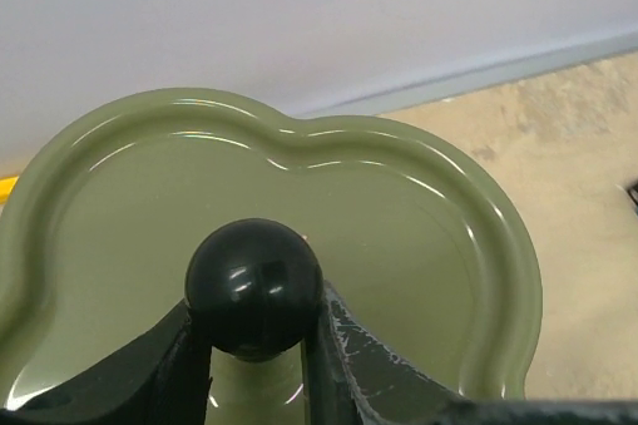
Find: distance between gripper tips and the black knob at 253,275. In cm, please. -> 4.1 cm
